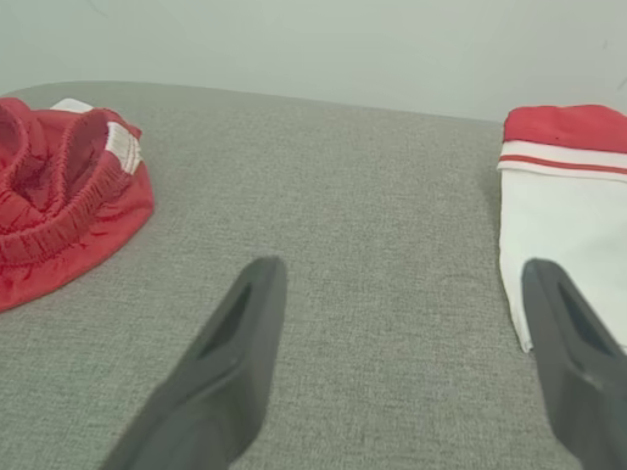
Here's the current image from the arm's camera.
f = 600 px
Relative to the camera, the spot at pixel 16,138 sits at a depth of 30 centimeters.
Seen from the camera, the spot at pixel 398,186 lies at a depth of 35 centimeters.
The spot at pixel 147,223 appears at a camera distance of 32 centimeters.
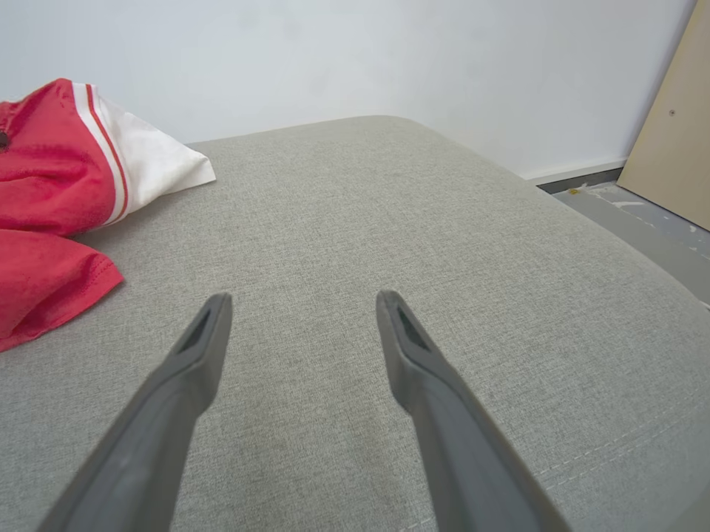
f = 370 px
Relative to the camera, the spot at pixel 411,79 sits at a depth of 73 centimeters.
Seen from the camera, the spot at pixel 430,236 lies at a depth of 28 centimeters.
The spot at pixel 251,335 appears at a camera distance of 20 centimeters.
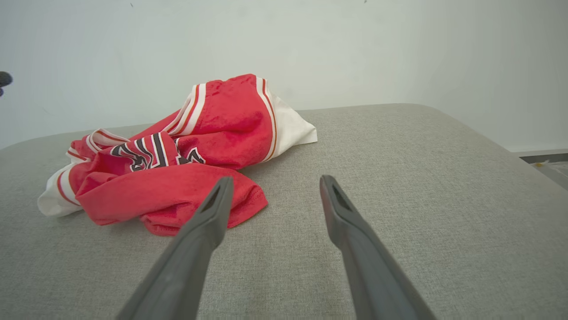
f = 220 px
Relative to the camera, the spot at pixel 454,30 sits at a depth of 55 centimeters.
Seen from the camera, the spot at pixel 496,18 lies at a depth of 53 centimeters.
The spot at pixel 435,228 appears at a camera distance of 20 centimeters.
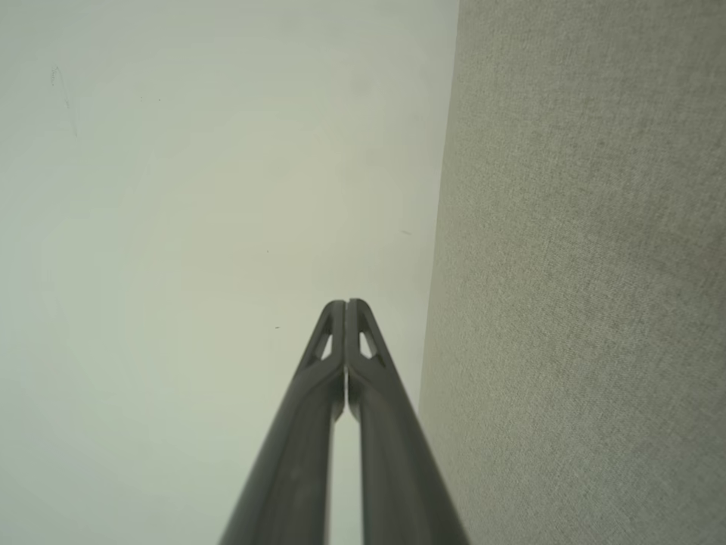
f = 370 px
Relative to the camera, the spot at pixel 685,97 sits at a depth of 13 centimeters.
Seen from the camera, the spot at pixel 559,459 lies at a depth of 21 centimeters.
The spot at pixel 612,18 appears at a camera distance of 17 centimeters.
